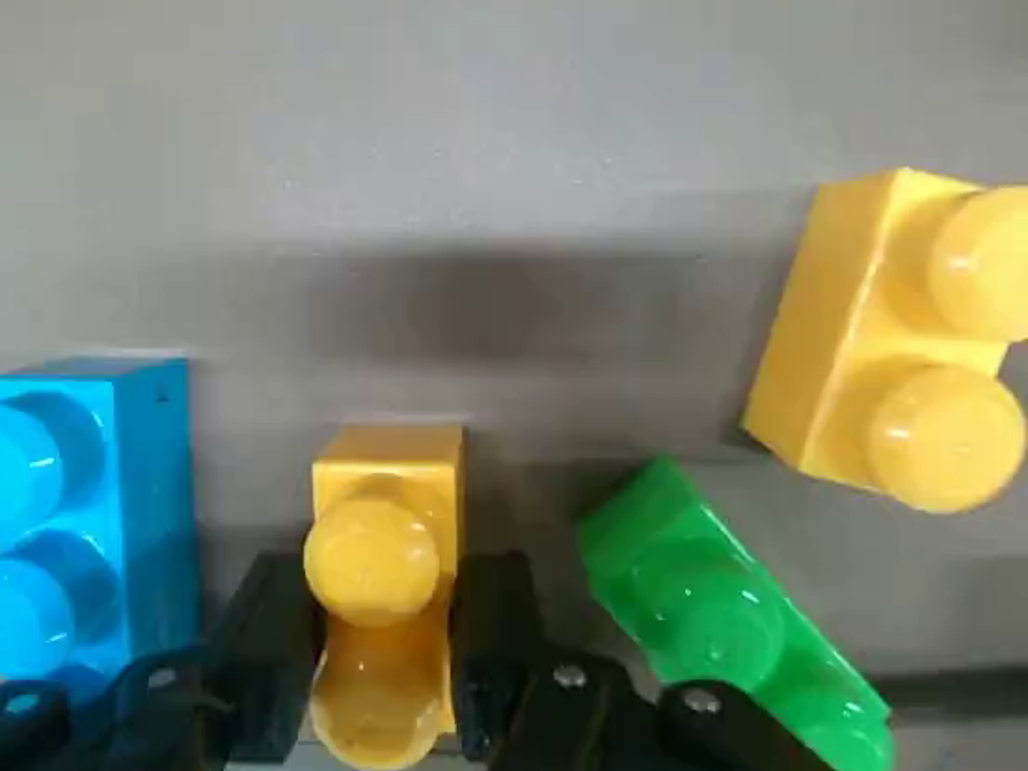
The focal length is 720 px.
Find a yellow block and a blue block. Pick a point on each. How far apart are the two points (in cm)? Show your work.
Yellow block: at (876, 393), depth ≈ 13.1 cm
Blue block: at (69, 462), depth ≈ 14.4 cm
Gap in the image plane ≈ 15.5 cm
Depth gap = 14.4 - 13.1 = 1.3 cm
Straight-line distance = √(gap in the image plane² + depth gap²) = √(15.5² + 1.3²) = 15.6 cm
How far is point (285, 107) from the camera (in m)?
0.179
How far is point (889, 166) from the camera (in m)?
0.169
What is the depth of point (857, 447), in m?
0.135
